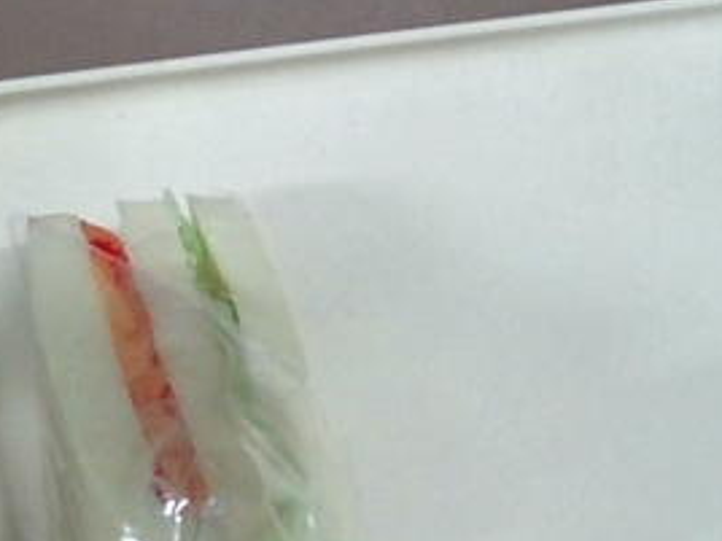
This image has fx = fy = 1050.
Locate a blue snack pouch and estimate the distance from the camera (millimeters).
I can't see the blue snack pouch here.

Please tell me the depth of the spot at pixel column 513, row 289 as seen from the camera.
Measured from the camera, the spot at pixel column 513, row 289 is 296 mm away.

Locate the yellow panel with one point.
The camera can't see the yellow panel from here.

What's the z-distance of the spot at pixel column 453, row 289 from the camera?
Relative to the camera, the spot at pixel column 453, row 289 sits at a depth of 293 mm.

How far into the scene is the tray @ column 666, row 370, counting from the camera?
The camera is separated from the tray @ column 666, row 370 by 309 mm.

